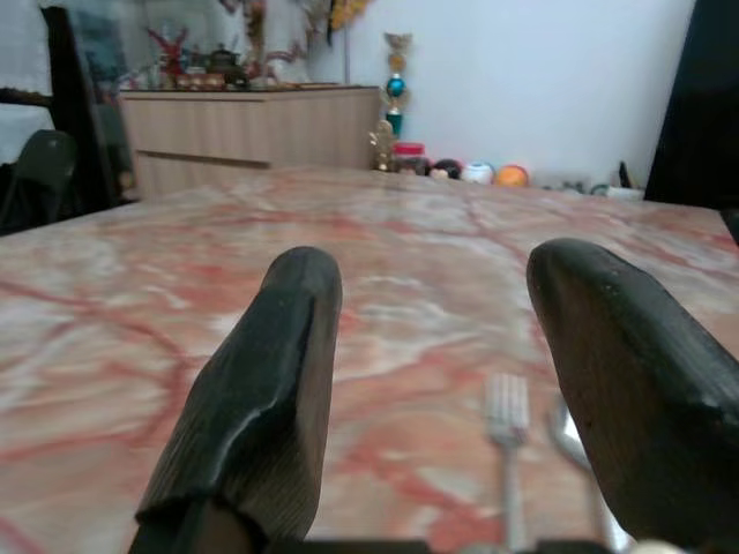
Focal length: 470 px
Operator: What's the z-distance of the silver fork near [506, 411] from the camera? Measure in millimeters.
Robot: 298mm
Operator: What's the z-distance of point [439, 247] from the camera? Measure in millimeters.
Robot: 584mm
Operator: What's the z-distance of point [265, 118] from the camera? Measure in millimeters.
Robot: 1163mm
